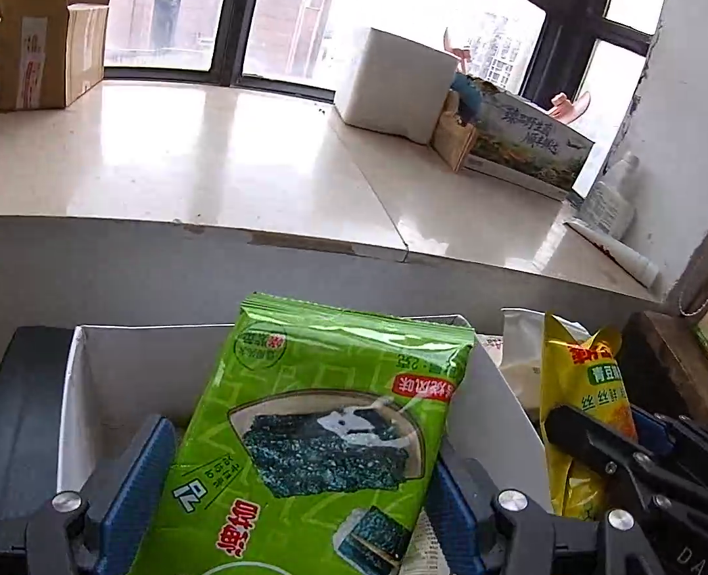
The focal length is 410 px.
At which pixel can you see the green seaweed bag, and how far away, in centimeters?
[298,490], 8.9 centimeters

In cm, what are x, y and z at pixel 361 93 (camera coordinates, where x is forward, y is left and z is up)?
(61.9, -2.2, 32.2)

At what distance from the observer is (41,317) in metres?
0.303

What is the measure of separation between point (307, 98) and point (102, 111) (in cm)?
41.3

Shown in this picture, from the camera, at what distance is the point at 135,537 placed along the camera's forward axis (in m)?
0.066

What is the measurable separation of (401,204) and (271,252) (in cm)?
18.4

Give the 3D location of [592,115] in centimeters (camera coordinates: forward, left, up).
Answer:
(75.4, -56.3, 39.5)

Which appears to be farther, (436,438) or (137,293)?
(137,293)

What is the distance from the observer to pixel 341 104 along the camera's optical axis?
67.8 cm

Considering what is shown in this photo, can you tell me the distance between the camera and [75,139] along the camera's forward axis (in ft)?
1.208

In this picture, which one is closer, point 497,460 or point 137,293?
point 497,460

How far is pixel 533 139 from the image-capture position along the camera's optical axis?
0.660 meters

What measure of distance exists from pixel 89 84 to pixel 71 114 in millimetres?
158

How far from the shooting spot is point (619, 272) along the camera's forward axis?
0.585 m

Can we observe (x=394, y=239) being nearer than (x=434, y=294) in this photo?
Yes

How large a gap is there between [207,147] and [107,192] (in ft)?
0.512

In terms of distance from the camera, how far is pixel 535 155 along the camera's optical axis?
2.244 ft

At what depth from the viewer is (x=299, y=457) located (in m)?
0.095
